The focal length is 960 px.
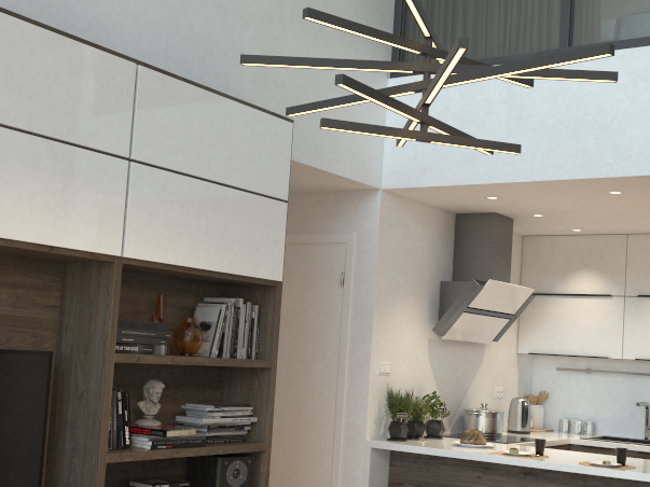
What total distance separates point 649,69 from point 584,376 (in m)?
3.16

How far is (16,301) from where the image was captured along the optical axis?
3836 millimetres

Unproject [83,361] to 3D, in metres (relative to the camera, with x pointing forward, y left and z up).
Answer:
(3.87, 0.96, -0.47)

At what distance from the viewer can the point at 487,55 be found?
5.67 meters

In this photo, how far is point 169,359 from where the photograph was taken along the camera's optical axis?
159 inches

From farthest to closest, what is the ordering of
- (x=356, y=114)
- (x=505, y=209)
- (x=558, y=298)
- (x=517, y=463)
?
(x=558, y=298) > (x=505, y=209) > (x=356, y=114) > (x=517, y=463)

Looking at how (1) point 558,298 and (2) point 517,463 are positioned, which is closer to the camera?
(2) point 517,463

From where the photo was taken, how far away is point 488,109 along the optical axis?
557cm

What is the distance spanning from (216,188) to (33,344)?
39.8 inches

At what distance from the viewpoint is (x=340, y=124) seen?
2.68 m

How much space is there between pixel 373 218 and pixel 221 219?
6.02 ft

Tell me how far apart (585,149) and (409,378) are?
194cm

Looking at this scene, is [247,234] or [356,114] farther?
[356,114]

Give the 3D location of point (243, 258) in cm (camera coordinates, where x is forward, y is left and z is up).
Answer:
(440, 37, -7)

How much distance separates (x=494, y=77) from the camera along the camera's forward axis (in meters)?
2.58

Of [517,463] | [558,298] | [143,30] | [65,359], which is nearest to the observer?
[65,359]

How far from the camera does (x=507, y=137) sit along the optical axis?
215 inches

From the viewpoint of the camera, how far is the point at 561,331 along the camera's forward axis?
23.9 feet

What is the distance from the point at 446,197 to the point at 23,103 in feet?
10.5

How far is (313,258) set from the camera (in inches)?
244

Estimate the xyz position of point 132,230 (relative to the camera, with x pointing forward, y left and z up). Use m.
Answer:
(3.88, 0.76, 0.05)

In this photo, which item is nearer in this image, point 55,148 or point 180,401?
point 55,148

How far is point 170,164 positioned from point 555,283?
164 inches
